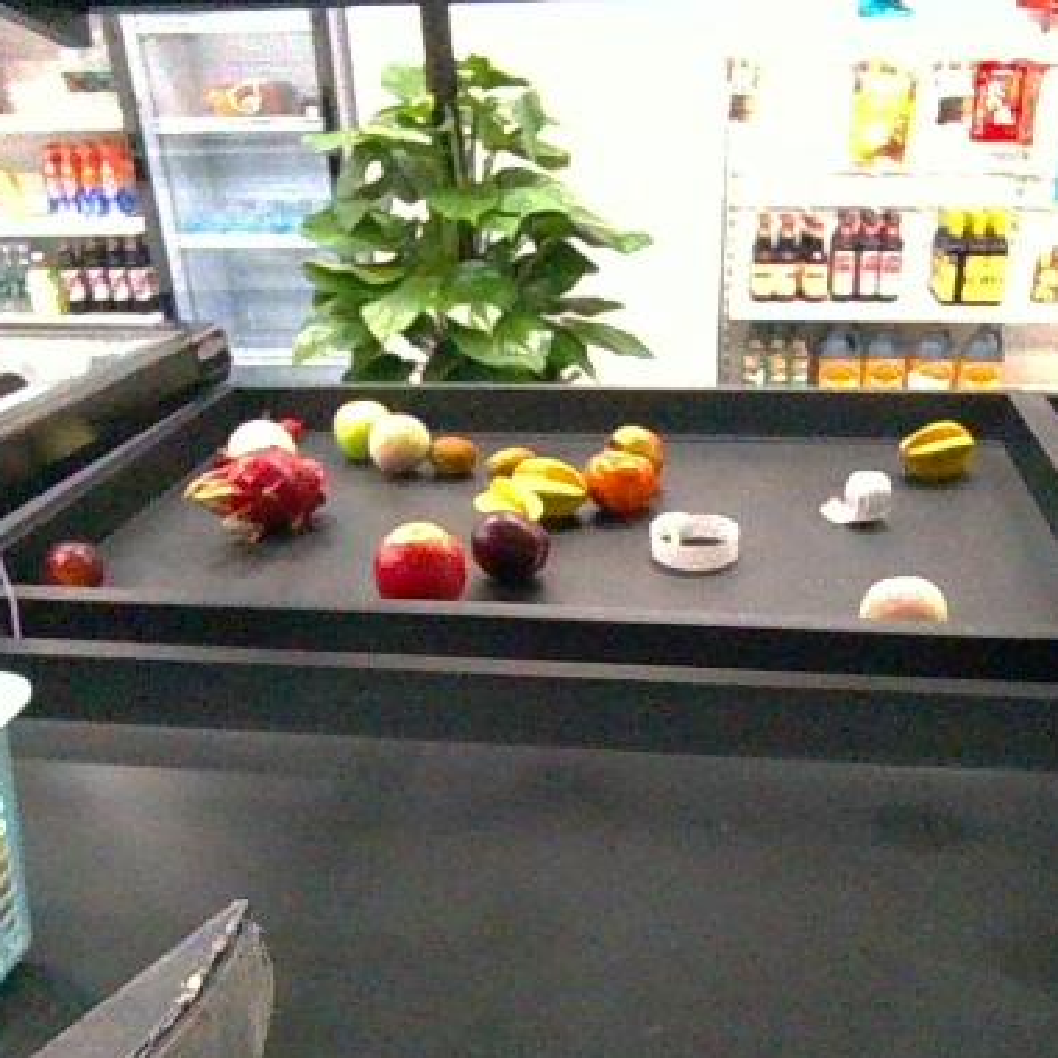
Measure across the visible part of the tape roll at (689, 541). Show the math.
True size ≈ 9.8 cm
Edge pixels: (650, 542), (739, 542)
Size in pixels = 739 − 650 = 89 px
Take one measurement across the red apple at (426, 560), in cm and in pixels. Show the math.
True size ≈ 9.1 cm
Edge pixels: (374, 558), (466, 562)
Size in pixels = √((466 − 374)² + (562 − 558)²) = 92 px
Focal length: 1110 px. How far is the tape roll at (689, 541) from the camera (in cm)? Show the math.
Distance = focal length × true size ÷ size in pixels = 1110 × 9.8 ÷ 89 = 122.2 cm
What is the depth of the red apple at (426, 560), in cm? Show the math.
Distance = focal length × true size ÷ size in pixels = 1110 × 9.1 ÷ 92 = 109.8 cm
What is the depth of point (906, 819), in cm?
82.4
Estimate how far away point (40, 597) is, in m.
1.00
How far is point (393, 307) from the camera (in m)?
2.23
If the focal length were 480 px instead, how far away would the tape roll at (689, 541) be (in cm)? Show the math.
Distance = focal length × true size ÷ size in pixels = 480 × 9.8 ÷ 89 = 52.9 cm
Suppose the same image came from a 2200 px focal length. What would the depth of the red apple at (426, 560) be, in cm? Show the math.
Distance = focal length × true size ÷ size in pixels = 2200 × 9.1 ÷ 92 = 217.6 cm
